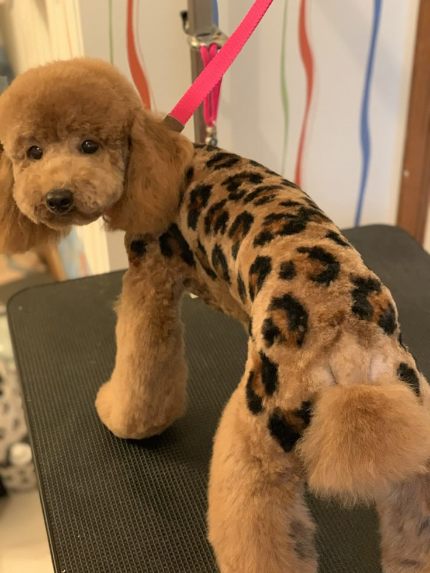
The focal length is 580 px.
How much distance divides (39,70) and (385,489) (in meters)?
0.50

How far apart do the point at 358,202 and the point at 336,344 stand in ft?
3.83

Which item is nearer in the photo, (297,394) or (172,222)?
(297,394)

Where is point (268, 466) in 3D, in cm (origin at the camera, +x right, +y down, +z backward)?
(4, 15, -47)

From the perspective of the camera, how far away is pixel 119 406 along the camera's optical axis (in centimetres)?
79

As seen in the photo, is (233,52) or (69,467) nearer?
(233,52)

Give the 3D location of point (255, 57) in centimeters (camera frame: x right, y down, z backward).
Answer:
(9, -49, -124)

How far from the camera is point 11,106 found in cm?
56

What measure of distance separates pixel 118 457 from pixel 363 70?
3.35 feet

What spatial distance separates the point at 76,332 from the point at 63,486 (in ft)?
1.21

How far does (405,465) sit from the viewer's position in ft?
1.38

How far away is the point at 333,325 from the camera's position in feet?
1.45

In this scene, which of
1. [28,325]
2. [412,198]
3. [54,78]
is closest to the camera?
[54,78]

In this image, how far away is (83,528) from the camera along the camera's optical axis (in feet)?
2.40

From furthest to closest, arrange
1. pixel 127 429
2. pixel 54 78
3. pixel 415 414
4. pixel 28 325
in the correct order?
1. pixel 28 325
2. pixel 127 429
3. pixel 54 78
4. pixel 415 414

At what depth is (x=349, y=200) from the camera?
1521mm

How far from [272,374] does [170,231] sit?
261mm

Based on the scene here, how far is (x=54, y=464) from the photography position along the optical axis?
82 centimetres

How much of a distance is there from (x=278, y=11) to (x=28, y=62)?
606 mm

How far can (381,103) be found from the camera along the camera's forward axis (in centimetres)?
140

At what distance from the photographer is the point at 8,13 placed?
4.83 ft

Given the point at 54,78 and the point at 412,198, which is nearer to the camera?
the point at 54,78

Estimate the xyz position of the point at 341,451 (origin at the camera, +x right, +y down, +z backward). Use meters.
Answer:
(0.09, 0.12, -0.41)
